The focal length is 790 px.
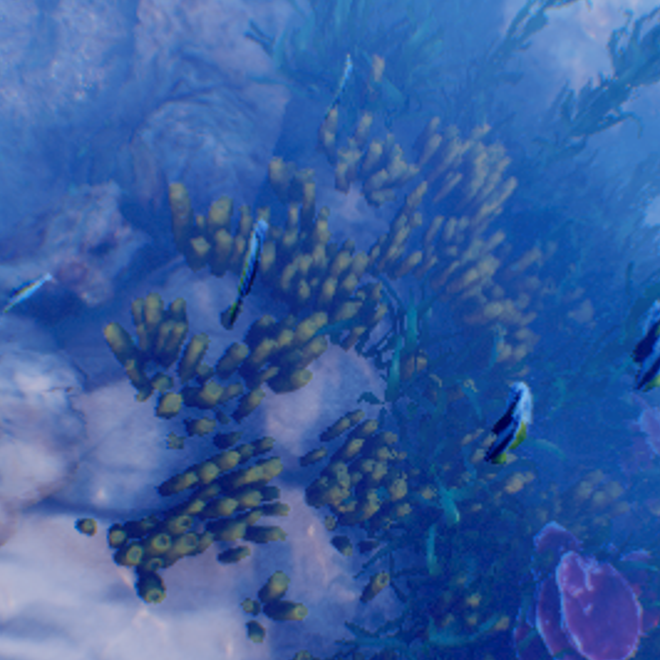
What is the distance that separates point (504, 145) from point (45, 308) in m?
6.17

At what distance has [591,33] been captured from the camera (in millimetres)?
13279

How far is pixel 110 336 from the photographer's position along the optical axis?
663cm

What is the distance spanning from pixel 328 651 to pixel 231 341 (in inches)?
113

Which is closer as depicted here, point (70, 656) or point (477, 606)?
point (70, 656)

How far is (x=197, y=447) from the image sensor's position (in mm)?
6706

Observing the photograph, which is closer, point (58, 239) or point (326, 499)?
point (326, 499)

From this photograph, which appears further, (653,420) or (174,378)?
(653,420)

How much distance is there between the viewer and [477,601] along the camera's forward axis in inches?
263

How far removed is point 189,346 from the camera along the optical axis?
6.75 m

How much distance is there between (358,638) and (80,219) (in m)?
4.76

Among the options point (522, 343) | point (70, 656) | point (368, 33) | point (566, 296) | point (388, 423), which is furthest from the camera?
point (368, 33)

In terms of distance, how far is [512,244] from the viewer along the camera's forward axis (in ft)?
32.2

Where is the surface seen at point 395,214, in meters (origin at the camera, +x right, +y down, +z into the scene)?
(0.76, -1.20, 8.95)

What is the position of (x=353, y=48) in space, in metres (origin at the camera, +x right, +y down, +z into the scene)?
(0.36, -3.42, 10.52)

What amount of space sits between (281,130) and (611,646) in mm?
7014

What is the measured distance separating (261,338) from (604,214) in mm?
6430

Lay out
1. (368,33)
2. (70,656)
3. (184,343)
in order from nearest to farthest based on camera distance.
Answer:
(70,656)
(184,343)
(368,33)

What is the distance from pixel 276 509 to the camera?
6.31 m

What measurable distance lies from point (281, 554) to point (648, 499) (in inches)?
203

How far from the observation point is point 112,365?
710 centimetres

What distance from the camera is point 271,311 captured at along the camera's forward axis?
775 cm

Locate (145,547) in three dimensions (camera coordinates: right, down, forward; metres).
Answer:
(-1.34, 1.62, 5.80)
